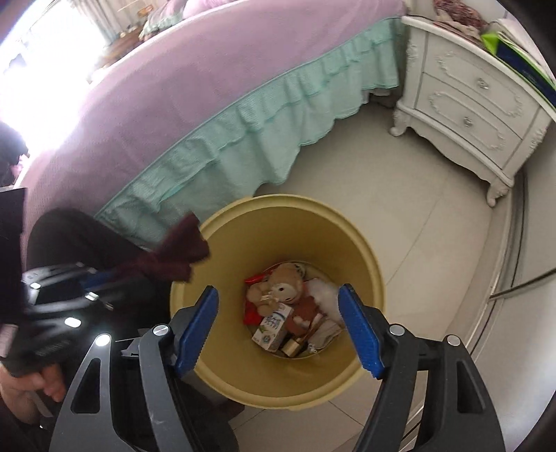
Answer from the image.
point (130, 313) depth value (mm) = 125
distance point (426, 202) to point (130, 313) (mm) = 704
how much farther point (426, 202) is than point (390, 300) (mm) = 71
